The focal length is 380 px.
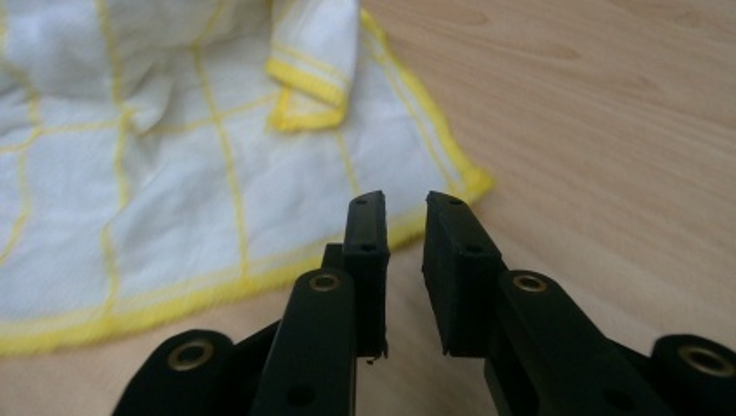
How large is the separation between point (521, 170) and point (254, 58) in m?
0.134

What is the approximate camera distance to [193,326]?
5.12 inches

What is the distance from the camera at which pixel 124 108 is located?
16.8 cm

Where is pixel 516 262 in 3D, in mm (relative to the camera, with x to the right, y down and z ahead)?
(55, 20, 138)

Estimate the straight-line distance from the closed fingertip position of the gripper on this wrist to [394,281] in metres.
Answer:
0.031

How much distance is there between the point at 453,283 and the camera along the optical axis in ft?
0.243

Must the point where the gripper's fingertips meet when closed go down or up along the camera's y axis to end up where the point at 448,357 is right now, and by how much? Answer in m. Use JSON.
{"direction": "down", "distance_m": 0.043}

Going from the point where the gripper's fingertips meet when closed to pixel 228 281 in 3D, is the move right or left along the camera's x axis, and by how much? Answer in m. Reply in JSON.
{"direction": "left", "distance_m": 0.059}

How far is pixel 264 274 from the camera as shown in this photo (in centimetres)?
13.7

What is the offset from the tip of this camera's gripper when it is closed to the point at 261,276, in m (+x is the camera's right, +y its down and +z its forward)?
(-0.047, 0.018, 0.024)

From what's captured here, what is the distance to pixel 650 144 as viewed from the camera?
6.37 inches

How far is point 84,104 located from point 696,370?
0.220 metres

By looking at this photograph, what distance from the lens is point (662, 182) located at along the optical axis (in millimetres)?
153

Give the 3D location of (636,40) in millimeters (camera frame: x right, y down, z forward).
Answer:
(138, -86, 193)

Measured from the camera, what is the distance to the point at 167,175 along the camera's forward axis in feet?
0.509

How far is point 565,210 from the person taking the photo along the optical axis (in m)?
0.148

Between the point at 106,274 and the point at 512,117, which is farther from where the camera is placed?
the point at 512,117

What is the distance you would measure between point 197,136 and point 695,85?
232mm

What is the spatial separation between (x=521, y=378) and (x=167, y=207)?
14.1 cm

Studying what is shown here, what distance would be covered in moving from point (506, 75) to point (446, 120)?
0.138 feet

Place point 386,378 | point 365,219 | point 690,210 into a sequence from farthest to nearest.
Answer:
point 690,210 > point 386,378 > point 365,219

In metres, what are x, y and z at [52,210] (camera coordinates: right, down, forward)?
(-0.127, 0.001, 0.151)

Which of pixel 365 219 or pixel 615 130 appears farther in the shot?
pixel 615 130

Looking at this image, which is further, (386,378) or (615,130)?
(615,130)

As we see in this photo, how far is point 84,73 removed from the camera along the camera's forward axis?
16.0 centimetres

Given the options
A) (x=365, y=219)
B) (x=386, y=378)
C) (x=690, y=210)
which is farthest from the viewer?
(x=690, y=210)

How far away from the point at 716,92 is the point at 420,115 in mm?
138
